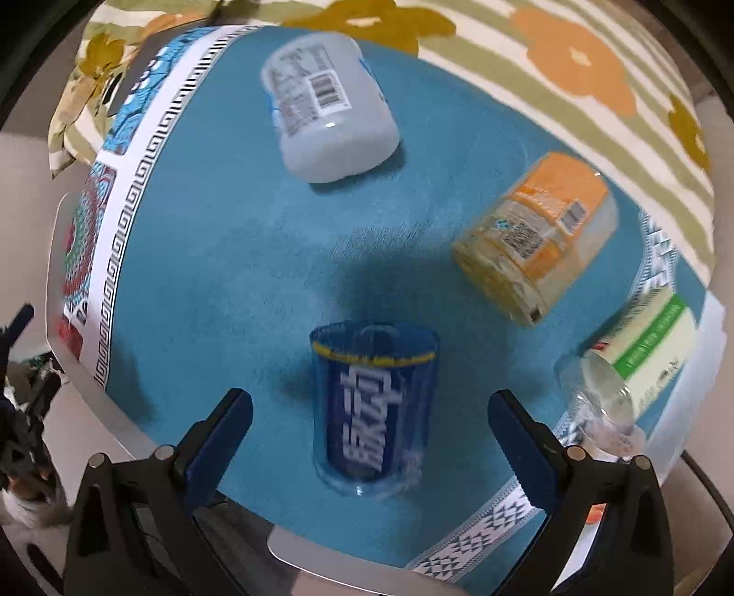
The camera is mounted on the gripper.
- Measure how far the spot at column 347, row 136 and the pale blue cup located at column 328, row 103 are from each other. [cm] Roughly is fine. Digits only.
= 2
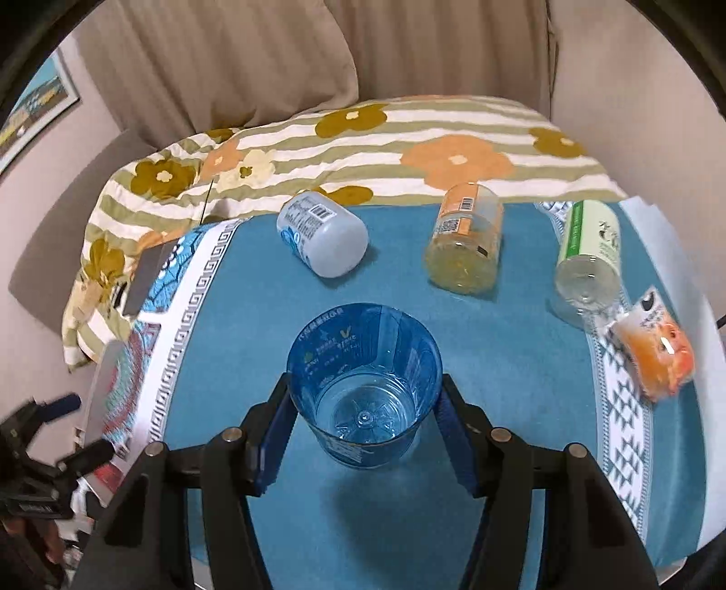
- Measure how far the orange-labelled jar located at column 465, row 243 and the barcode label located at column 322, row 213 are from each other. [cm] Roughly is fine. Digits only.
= 12
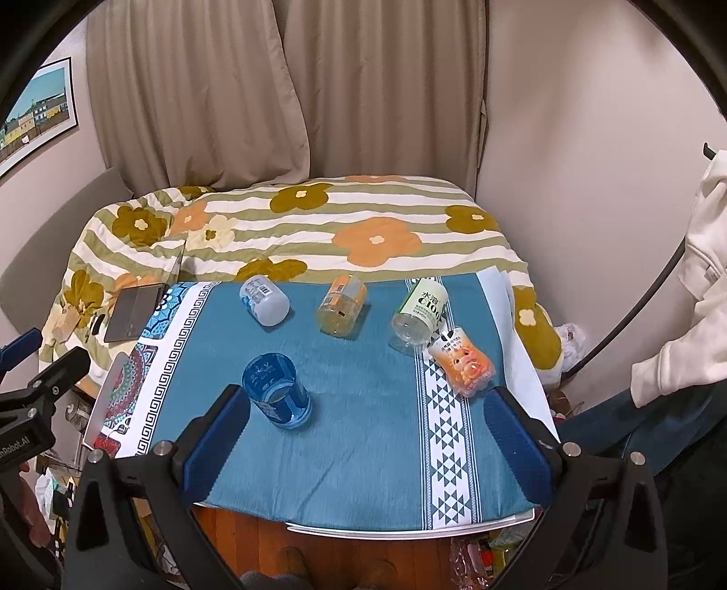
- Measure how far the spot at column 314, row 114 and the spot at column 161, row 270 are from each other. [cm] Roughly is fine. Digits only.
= 101
